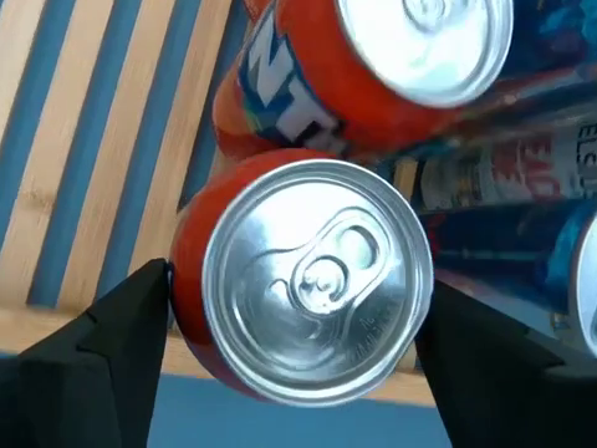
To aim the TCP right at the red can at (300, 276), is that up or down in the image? up
